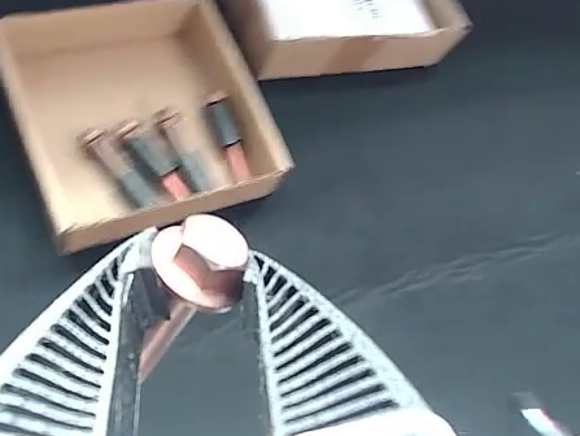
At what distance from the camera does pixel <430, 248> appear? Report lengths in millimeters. 476 millimeters.
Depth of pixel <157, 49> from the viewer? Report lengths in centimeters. 46.1 centimeters.
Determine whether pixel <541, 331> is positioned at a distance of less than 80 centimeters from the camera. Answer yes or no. Yes.
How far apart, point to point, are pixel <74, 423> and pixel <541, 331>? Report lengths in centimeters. 46.6 centimeters.
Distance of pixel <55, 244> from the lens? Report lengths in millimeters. 365 millimeters.
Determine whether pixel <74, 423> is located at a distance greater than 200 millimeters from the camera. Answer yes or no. No.
